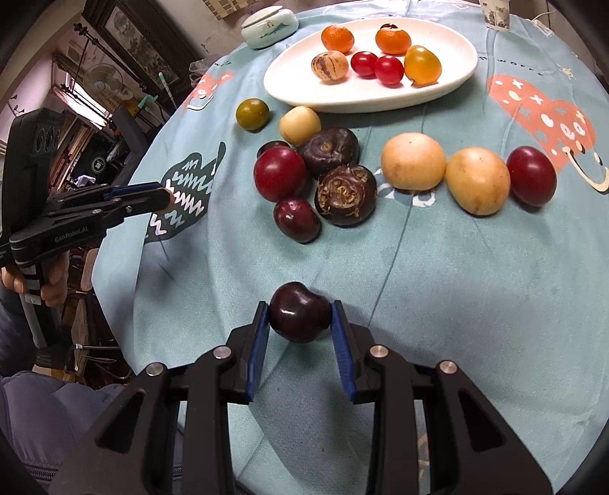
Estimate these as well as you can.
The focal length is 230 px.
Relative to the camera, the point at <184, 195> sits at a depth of ten inches.
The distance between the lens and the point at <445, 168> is five inches.
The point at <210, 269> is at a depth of seven inches.
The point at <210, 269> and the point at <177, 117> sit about sixteen inches from each other.
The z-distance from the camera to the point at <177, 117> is fifteen inches.
